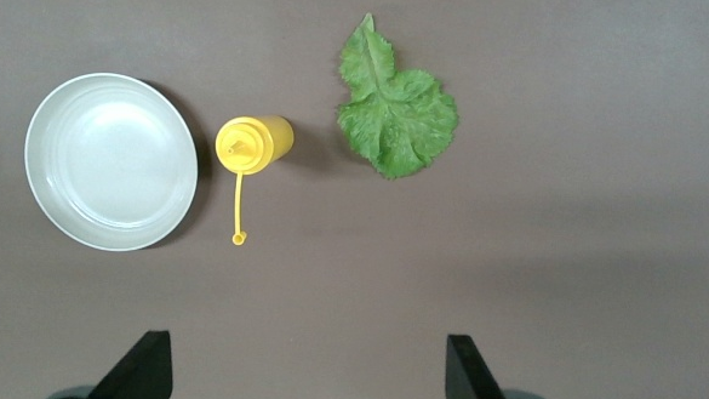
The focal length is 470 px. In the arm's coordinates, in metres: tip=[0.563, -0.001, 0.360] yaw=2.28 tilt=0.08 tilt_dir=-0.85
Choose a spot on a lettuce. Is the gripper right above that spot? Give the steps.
Lettuce: at (396, 112)
Going straight down, the gripper lands at: (358, 189)
Gap right in the picture ≈ 0.042 m
Gap up in the picture ≈ 0.085 m
Picture right, in the arm's axes = (cos(yaw), sin(yaw)) = (cos(2.28), sin(2.28)) = (-0.651, 0.759)
Picture up, in the arm's axes = (-sin(yaw), cos(yaw)) = (-0.759, -0.651)
Move = gap right · picture right + gap up · picture up = 0.042 · (-0.651, 0.759) + 0.085 · (-0.759, -0.651) = (-0.092, -0.023) m
New position = tip + move = (0.563, -0.001) + (-0.092, -0.023) = (0.471, -0.024) m
Distance to move = √((-0.092)² + (-0.023)²) = 0.095 m
Lined up (within 0.02 m)? 0.095 ≥ 0.02, so no
